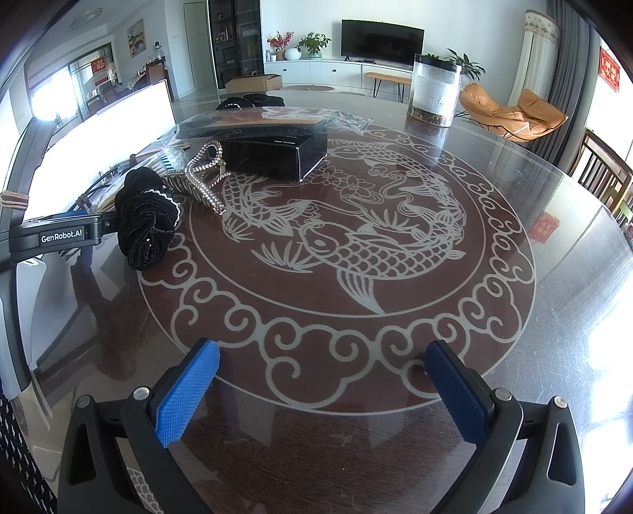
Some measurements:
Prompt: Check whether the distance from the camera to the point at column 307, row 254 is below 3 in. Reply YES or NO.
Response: NO

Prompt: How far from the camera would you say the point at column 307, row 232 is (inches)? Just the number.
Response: 6.4

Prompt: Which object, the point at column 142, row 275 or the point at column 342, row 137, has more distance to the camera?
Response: point at column 342, row 137

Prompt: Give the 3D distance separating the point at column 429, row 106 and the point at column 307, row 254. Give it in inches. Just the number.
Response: 13.3

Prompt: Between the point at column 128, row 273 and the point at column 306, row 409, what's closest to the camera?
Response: point at column 306, row 409

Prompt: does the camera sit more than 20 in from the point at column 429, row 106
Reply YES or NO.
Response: NO

